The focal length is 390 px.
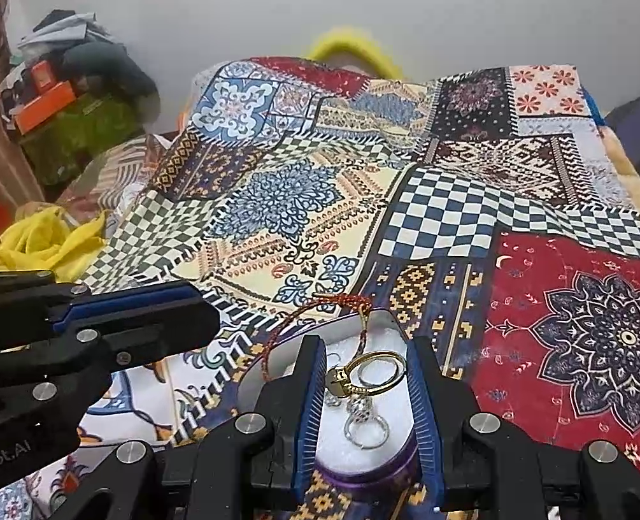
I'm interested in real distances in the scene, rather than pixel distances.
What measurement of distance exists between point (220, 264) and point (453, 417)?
10.28 inches

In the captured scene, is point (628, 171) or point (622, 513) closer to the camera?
point (622, 513)

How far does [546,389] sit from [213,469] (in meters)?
0.178

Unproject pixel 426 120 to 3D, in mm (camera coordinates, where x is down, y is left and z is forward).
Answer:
(-239, -179, 624)

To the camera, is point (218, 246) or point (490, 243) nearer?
point (490, 243)

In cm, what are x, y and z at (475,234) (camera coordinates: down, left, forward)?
(-1.9, -11.8, 28.3)

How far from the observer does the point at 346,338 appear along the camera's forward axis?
0.219 metres

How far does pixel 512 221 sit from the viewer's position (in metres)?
0.299

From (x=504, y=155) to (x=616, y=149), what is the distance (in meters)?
0.184

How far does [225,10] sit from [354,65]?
22.24 inches

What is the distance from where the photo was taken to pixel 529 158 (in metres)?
0.475

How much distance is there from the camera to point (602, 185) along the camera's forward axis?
1.198 feet

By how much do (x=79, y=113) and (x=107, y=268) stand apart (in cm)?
128.3

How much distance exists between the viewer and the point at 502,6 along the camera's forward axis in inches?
39.31

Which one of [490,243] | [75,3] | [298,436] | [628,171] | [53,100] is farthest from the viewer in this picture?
[75,3]

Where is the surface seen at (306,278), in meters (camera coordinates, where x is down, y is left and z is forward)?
(0.014, 0.010, 0.299)

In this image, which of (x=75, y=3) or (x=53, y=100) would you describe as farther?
(x=75, y=3)

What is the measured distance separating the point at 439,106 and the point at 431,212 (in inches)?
16.61

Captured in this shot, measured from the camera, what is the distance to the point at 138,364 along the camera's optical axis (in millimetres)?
114

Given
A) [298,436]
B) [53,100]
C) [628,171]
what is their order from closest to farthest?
[298,436] < [628,171] < [53,100]

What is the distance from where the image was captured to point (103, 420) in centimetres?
21.6

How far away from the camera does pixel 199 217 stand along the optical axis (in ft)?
1.385

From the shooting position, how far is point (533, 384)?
0.180 metres
